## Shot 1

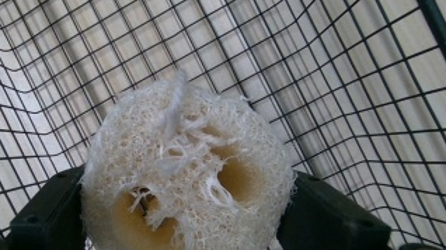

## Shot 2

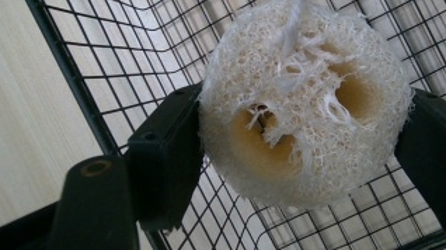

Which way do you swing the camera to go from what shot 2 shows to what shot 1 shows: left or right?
Right
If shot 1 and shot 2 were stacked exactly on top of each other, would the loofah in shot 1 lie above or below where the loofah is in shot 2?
Below
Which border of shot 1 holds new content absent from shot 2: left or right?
Right
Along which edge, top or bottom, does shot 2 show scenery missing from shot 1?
Bottom
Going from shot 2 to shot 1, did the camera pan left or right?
Right
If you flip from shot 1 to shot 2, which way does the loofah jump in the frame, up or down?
Up
